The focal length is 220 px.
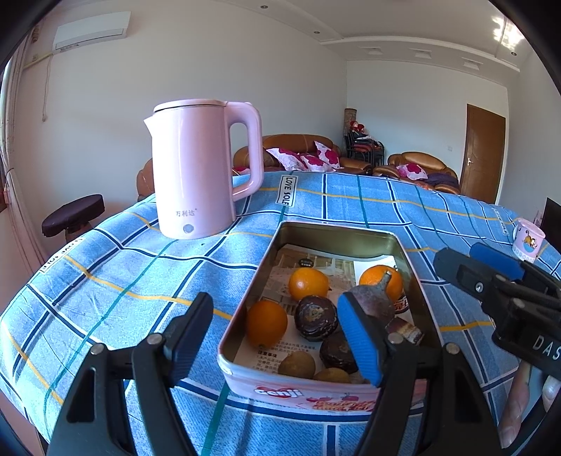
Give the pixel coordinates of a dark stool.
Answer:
[74,214]

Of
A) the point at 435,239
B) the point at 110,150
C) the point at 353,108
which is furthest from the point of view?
the point at 353,108

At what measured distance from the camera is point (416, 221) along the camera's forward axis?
0.36 metres

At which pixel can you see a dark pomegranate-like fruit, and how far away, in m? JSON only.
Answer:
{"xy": [373, 302], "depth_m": 0.145}

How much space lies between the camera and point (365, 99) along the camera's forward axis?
3465 millimetres

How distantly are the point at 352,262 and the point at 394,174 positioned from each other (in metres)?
3.33

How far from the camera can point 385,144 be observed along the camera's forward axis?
3.57 meters

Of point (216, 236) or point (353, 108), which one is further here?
point (353, 108)

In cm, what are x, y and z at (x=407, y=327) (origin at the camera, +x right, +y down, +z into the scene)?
(10.2, 6.7, 13.1)

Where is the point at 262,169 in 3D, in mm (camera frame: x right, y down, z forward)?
(-20, -120, 350)

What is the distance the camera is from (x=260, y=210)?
39.5 cm

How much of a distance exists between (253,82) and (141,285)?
289.3 centimetres

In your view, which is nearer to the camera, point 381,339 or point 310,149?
point 381,339

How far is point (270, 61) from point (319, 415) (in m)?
3.37

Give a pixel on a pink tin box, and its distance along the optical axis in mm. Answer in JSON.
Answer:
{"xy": [414, 281], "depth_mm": 167}

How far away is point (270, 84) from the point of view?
2403 millimetres

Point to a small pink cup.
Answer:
(528, 240)

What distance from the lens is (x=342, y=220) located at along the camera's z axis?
0.37 m

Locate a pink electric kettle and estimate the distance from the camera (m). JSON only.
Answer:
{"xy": [203, 168], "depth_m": 0.296}

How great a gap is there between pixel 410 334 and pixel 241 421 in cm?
13.3

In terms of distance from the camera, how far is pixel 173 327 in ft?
0.25

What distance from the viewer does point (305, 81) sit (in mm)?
2801
